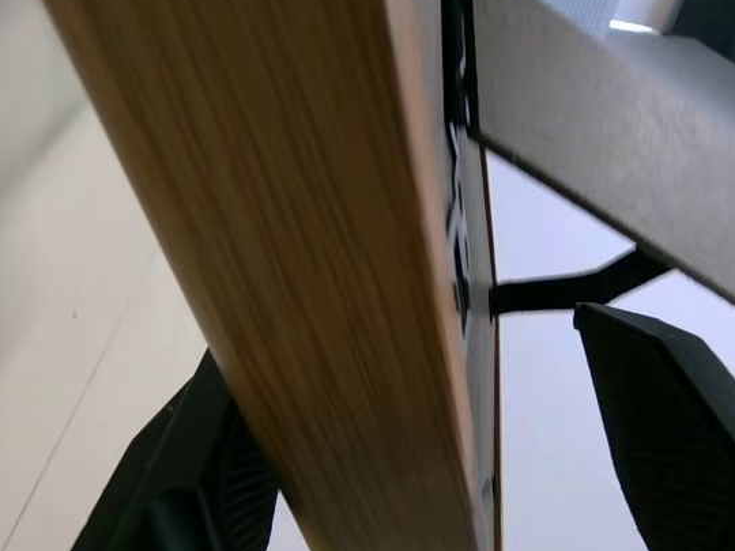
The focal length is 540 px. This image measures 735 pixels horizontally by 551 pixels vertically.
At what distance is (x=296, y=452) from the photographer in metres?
0.06

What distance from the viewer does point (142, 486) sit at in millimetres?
62

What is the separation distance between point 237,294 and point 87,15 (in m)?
0.03

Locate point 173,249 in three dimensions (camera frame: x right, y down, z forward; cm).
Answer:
(-2.0, -0.3, 5.6)

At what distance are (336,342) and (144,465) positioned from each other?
29 millimetres

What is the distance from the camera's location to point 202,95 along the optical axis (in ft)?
0.16

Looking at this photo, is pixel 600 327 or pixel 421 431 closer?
pixel 421 431

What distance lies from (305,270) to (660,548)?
6.5 cm

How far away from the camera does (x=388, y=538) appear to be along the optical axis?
0.07 meters

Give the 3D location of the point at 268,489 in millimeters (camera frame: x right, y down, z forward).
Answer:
(-14, 31, 78)

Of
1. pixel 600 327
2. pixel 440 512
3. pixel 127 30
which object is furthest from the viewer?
pixel 600 327

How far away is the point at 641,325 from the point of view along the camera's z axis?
82 millimetres

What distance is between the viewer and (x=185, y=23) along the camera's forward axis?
1.76 inches

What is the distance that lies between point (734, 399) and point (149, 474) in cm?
7.3

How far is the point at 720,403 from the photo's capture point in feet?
0.21

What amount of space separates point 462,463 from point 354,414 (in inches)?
0.58

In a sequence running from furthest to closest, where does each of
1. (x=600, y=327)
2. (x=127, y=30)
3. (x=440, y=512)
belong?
(x=600, y=327) > (x=440, y=512) > (x=127, y=30)

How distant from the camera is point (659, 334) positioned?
3.07 inches

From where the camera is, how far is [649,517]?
0.250 feet

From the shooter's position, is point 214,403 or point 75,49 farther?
point 214,403

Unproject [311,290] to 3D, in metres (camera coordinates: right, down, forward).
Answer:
(-0.006, 0.001, 0.054)
